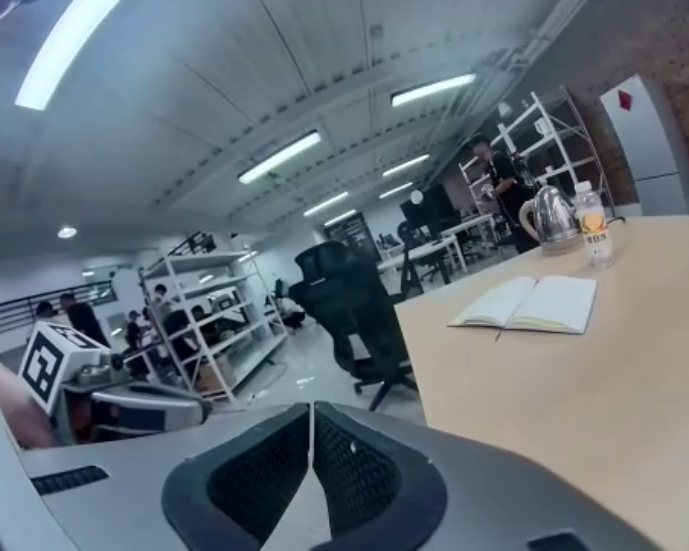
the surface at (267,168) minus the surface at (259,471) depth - 272 cm
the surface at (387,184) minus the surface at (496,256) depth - 163 cm
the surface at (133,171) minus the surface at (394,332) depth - 67 cm
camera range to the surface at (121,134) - 135 cm
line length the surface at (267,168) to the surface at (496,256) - 392 cm
